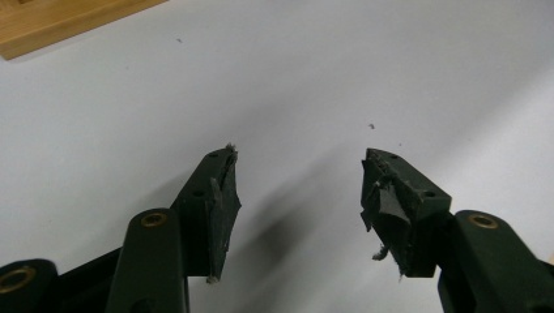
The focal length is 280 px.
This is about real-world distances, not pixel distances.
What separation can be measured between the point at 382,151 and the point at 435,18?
16.0 cm

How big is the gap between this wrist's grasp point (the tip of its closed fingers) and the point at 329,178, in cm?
3.4

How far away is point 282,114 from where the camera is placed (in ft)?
0.502

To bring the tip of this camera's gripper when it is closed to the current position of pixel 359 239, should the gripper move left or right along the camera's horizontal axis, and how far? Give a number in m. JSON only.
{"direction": "right", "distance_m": 0.030}

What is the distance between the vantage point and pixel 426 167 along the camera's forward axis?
154mm

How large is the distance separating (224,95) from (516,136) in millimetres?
175

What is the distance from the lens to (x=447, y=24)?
19.8 cm

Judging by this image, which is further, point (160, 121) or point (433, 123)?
point (433, 123)

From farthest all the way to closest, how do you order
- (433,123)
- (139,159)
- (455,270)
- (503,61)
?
(503,61), (433,123), (139,159), (455,270)

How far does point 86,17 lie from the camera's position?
0.149 metres

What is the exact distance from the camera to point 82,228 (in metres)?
0.119

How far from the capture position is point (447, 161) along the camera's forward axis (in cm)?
15.7

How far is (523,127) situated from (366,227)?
0.425 feet

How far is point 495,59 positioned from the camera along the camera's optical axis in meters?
0.192

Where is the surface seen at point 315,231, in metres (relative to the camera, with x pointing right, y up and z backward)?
(0.018, -0.035, -0.132)

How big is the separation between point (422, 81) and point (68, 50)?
0.203m

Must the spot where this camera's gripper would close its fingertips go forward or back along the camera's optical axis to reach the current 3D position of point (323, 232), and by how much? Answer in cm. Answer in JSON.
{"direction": "forward", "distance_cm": 1.9}

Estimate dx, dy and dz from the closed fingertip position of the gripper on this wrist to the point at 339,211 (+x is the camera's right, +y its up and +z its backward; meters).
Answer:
(0.020, -0.019, -0.024)

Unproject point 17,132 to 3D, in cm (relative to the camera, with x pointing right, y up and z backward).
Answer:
(-12.0, 1.1, -13.0)

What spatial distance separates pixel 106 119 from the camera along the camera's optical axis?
0.138 m

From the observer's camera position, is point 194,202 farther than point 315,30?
No

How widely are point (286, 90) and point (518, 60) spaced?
0.168 m

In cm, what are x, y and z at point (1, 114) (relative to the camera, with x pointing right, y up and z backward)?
(-12.9, 2.0, -13.2)

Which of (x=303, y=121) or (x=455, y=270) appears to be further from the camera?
(x=303, y=121)

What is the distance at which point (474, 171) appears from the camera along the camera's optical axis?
0.515ft

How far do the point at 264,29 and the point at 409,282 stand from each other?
159mm

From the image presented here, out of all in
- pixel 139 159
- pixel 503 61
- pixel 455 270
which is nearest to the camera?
pixel 455 270
